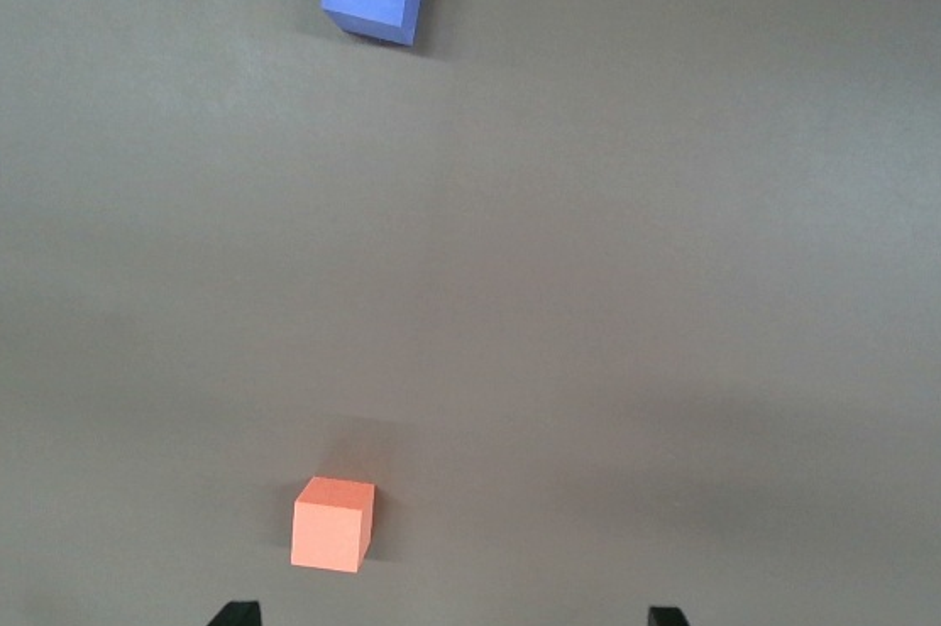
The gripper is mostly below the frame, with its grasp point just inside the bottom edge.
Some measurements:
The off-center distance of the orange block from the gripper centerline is 13.5 cm to the left.
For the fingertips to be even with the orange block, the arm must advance 40.3 cm.
